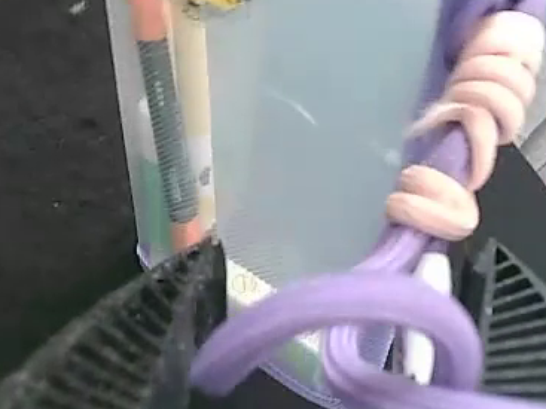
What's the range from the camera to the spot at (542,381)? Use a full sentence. The distance from the camera to the spot at (542,381) comes out to 93 mm.
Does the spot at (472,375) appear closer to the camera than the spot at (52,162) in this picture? Yes
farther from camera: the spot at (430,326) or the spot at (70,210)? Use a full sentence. Between the spot at (430,326) and the spot at (70,210), the object deeper in the scene is the spot at (70,210).
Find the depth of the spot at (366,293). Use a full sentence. From where the picture was taken, the spot at (366,293) is about 101 mm away.
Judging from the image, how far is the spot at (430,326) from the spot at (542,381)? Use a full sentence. Going straight from the spot at (430,326) to the spot at (542,381) covers 16 mm.
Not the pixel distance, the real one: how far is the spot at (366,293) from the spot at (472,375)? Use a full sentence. The Euclidean distance from the spot at (366,293) to the spot at (472,375) measures 18 mm.
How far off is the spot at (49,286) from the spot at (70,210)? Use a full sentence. The spot at (49,286) lies at a distance from the spot at (70,210) of about 36 mm.
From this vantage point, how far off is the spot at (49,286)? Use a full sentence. The camera sees the spot at (49,286) at a depth of 274 mm.
